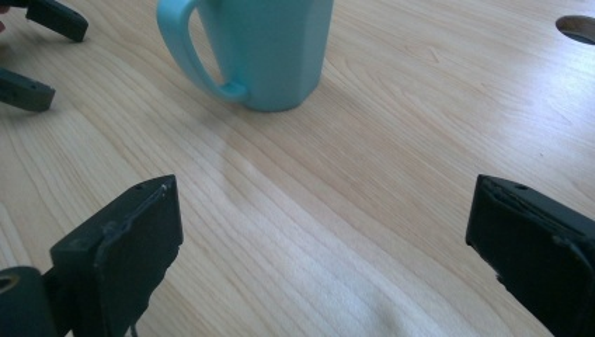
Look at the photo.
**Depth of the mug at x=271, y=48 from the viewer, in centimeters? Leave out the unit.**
17.2

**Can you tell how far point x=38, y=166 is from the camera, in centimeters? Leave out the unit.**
19.4

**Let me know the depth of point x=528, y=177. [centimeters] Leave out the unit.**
18.2

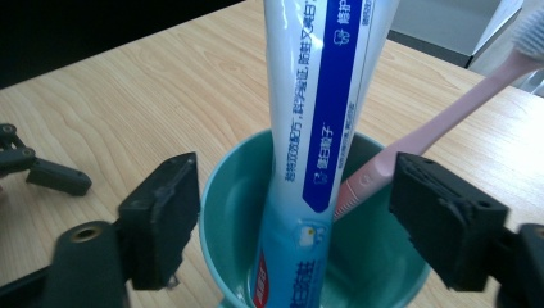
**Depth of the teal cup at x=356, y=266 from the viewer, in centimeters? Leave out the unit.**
16.0

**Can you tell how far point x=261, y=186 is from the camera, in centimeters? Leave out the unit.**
14.6

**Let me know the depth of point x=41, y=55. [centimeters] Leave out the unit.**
48.2

